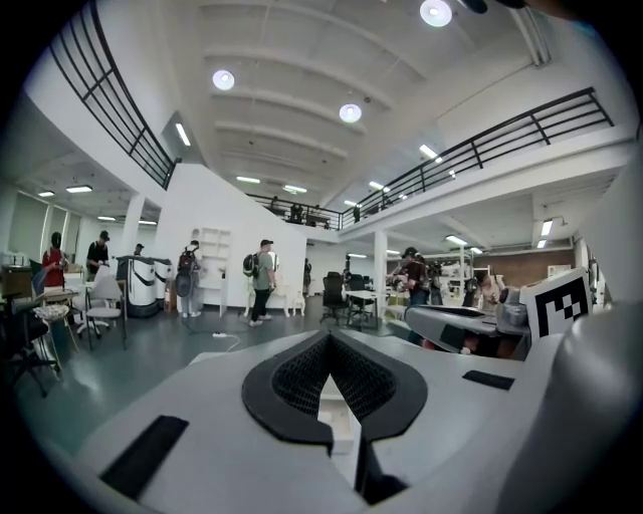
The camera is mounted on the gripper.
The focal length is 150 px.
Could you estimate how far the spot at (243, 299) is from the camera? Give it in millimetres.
3189 millimetres
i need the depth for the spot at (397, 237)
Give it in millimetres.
4380 millimetres
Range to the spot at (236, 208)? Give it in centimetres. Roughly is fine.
319 centimetres
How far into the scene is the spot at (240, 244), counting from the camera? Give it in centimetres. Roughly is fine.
321 centimetres
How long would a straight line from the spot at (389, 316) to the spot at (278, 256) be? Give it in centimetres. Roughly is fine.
332 centimetres
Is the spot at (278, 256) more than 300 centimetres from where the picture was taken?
yes
